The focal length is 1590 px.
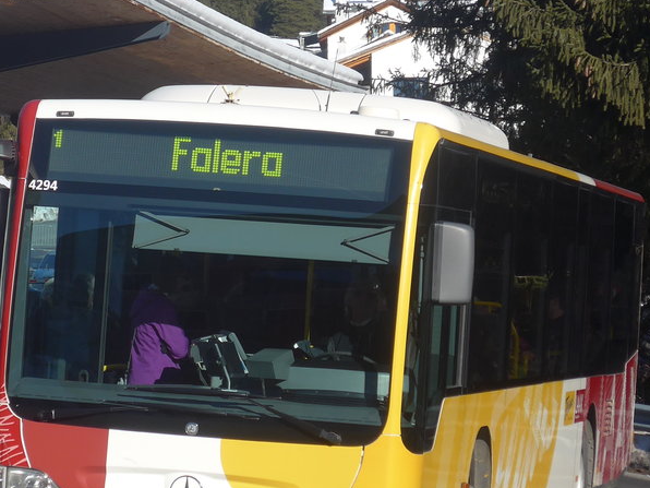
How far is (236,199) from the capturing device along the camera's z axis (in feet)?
29.8

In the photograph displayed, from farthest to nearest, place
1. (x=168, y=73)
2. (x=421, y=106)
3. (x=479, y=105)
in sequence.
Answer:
(x=479, y=105), (x=168, y=73), (x=421, y=106)

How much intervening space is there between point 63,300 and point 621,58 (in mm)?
11885

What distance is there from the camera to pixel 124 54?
15380 mm

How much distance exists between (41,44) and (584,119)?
8.24 m

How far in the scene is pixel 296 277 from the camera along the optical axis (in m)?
8.95

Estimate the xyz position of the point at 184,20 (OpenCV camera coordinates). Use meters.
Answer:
(-1.23, -1.96, 13.94)

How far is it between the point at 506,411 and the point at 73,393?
329 centimetres

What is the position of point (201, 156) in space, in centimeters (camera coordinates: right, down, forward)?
(-72, -50, 920)

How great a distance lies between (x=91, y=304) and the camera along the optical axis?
905cm

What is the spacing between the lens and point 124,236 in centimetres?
911

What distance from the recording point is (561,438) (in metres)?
12.6

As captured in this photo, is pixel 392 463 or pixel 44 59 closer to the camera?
pixel 392 463

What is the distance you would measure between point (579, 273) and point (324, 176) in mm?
4299

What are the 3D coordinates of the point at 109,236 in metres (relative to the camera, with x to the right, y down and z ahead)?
(-1.24, -0.04, 9.13)

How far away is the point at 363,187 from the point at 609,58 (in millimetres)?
10851

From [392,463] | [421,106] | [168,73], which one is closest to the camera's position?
[392,463]

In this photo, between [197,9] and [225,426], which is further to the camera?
[197,9]

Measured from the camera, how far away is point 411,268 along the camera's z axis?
29.3 ft

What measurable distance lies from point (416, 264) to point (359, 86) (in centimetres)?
956

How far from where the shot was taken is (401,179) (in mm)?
9046

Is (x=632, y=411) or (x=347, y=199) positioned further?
(x=632, y=411)

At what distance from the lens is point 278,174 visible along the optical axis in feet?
30.0
